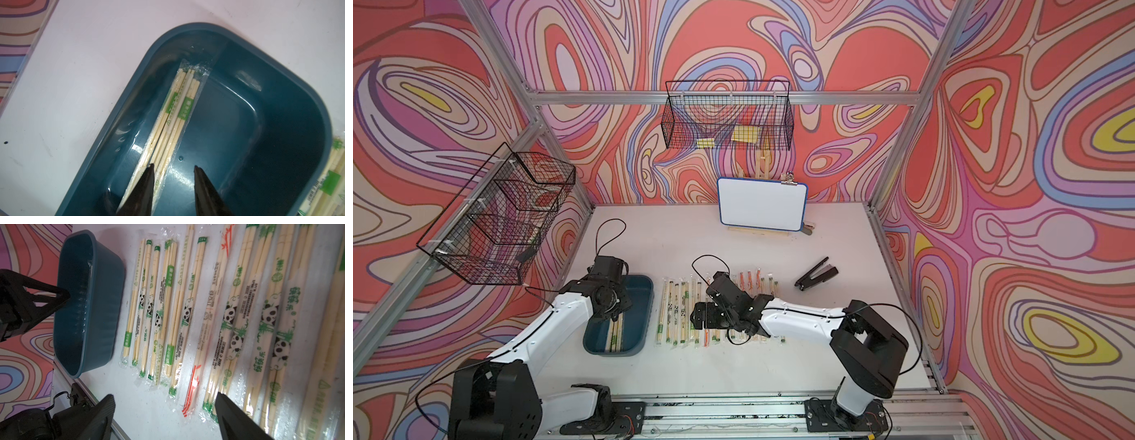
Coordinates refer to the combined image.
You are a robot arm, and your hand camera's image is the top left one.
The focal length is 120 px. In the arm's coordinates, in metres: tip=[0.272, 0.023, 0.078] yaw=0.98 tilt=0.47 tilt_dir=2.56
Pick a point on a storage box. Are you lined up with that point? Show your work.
Storage box: pixel (233, 121)
Where the gripper would land: (172, 147)
Error right in the image ≈ 0.078 m
Error up in the image ≈ 0.032 m
Image right, in the arm's axes = (cos(yaw), sin(yaw)) = (cos(0.98), sin(0.98)) = (0.557, 0.830)
Image up, in the arm's axes = (-sin(yaw), cos(yaw)) = (-0.830, 0.557)
Move = error right * image right + error up * image up = 0.078 * (0.557, 0.830) + 0.032 * (-0.830, 0.557) = (0.017, 0.083) m
Target = tip + move = (0.272, 0.023) + (0.017, 0.083) = (0.289, 0.106) m
Length of the move = sqrt(0.017^2 + 0.083^2) = 0.085 m
Lined up (within 0.02 m)? 0.085 >= 0.02, so no
